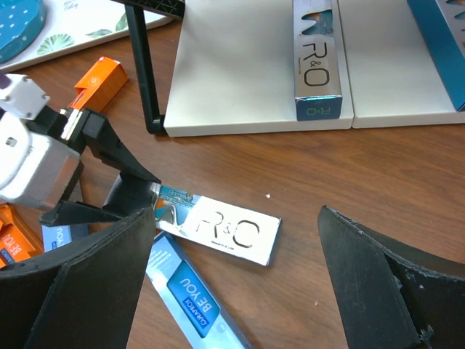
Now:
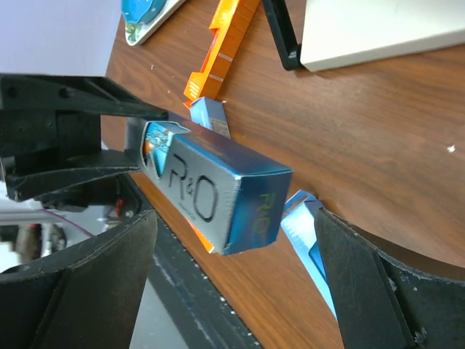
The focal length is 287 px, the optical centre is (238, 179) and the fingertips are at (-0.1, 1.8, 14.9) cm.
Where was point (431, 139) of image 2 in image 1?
[255, 189]
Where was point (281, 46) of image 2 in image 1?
[148, 112]
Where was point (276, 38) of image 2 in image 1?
[145, 105]
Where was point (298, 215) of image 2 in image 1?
[159, 247]
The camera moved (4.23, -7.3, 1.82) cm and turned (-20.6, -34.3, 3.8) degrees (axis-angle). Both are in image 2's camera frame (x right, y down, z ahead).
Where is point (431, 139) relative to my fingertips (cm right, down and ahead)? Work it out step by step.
Match in image 1: (255, 189)
Lens distortion: small
Corrected for the turn = (255, 189) rotated by (20.6, 34.3, -3.8) degrees = (467, 58)
Parallax in y = 58 − 139 = -81 px
Pixels from centre = 58 − 179 = -121 px
Depth = (focal length × move down − pixels from centre × move ahead) ÷ parallax = (287 × (-7.3) − (-121) × 1.82) ÷ (-81) = (-2095.1 − (-220.22)) ÷ (-81) = -1874.88 ÷ (-81) = 23.1 cm
Right of the camera ≈ 15.7 cm
Down from the camera ≈ -3.3 cm
From the fingertips = (right, down, depth) − fingertips = (15.7, -3.3, 23.1) − (-0.1, 1.8, 14.9) = (15.8, -5.1, 8.2) cm
Is that point where the fingertips would close? no
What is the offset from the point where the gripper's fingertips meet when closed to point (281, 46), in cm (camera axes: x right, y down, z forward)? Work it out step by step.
Match in image 1: (148, 112)
Lens distortion: small
Corrected for the turn = (148, 112) rotated by (20.6, 34.3, -3.8) degrees = (318, -13)
Parallax in y = -13 − 46 = -59 px
Pixels from centre = -13 − 179 = -192 px
Depth = (focal length × move down − pixels from centre × move ahead) ÷ parallax = (287 × (-7.3) − (-192) × 1.82) ÷ (-59) = (-2095.1 − (-349.44)) ÷ (-59) = -1745.66 ÷ (-59) = 29.6 cm
Right of the camera = (x − centre x) × depth ÷ focal length = (281 − 238) × 29.6 ÷ 287 = 4.4 cm
Down from the camera = (y − centre y) × depth ÷ focal length = (46 − 179) × 29.6 ÷ 287 = -13.7 cm
From the fingertips = (right, down, depth) − fingertips = (4.4, -13.7, 29.6) − (-0.1, 1.8, 14.9) = (4.5, -15.5, 14.7) cm
Is that point where the fingertips would close? no
